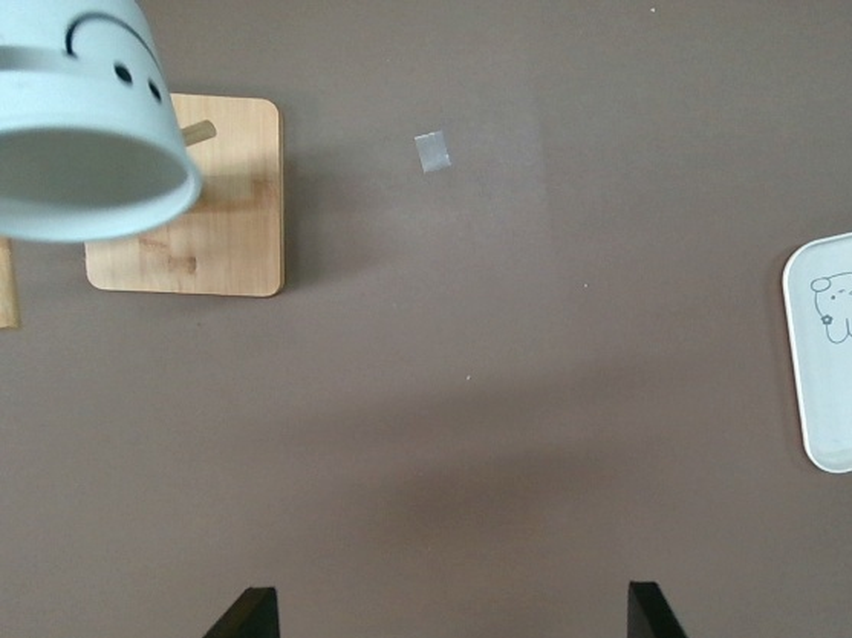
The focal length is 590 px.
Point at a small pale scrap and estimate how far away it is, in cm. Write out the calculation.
Location: (433, 152)
Edge pixels: (428, 133), (438, 170)
Size in the image = √((438 - 428)² + (170 - 133)²) = 38 px
Actual size ≈ 3.1 cm
Depth = focal length · actual size / size in the image = 590 · 3.1 / 38 = 48.1 cm
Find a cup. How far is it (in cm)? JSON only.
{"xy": [97, 167], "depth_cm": 27.3}
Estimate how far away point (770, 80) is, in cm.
50.2
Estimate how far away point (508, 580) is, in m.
0.567
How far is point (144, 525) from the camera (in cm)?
54.2
